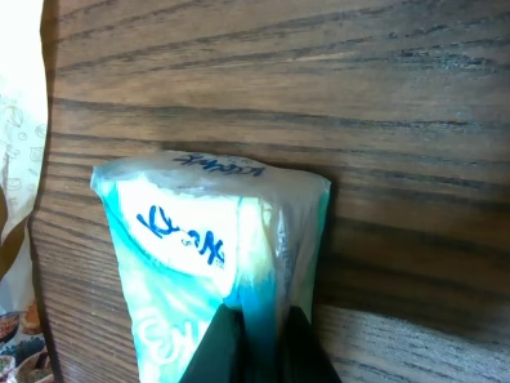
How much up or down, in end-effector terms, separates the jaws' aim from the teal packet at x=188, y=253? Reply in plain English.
In the end effector frame, the vertical misalignment between the approach axis and the teal packet at x=188, y=253 is 1.7 centimeters up.

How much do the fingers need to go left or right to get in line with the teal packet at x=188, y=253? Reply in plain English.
Compared with the fingertips, the teal packet at x=188, y=253 sits off to the side by 1.9 centimeters to the left.

